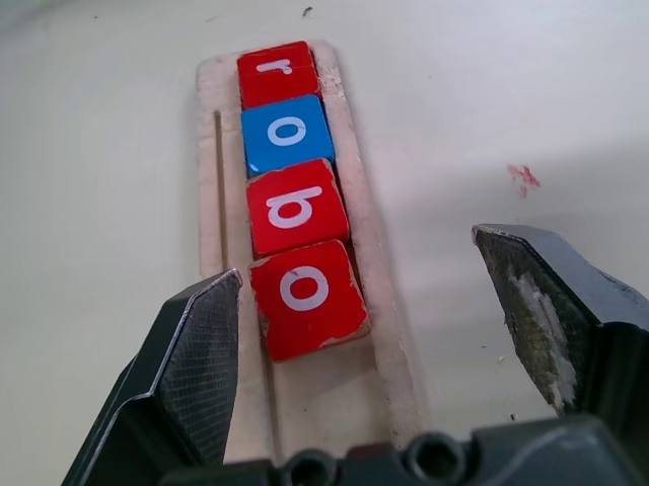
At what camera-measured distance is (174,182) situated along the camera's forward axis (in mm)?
142

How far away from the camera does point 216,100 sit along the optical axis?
154 mm

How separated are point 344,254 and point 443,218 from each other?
0.04 m

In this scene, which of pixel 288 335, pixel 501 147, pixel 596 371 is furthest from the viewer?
pixel 501 147

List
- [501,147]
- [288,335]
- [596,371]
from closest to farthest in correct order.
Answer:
[596,371]
[288,335]
[501,147]

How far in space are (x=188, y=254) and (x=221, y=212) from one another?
0.69 inches

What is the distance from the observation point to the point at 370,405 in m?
0.11

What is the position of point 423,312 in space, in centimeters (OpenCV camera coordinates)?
(3.1, 2.1, 12.0)

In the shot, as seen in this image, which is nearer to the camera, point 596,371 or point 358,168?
point 596,371

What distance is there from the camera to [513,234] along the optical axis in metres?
0.08

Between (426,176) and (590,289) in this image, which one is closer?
(590,289)

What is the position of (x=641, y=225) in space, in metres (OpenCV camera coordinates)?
(0.108, -0.006, 0.133)

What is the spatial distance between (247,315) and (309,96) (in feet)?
0.27

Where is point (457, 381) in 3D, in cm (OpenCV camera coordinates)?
(3.9, 3.9, 11.1)

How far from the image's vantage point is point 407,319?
0.390ft

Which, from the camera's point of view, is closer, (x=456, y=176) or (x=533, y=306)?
(x=533, y=306)

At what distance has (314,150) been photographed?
5.41 inches

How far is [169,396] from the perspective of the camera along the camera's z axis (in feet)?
0.21

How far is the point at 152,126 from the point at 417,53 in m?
0.11

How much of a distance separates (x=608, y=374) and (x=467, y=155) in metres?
0.10

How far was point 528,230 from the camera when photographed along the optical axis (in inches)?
3.23

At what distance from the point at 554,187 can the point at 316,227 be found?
8.7 centimetres

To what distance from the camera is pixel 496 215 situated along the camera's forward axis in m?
0.14
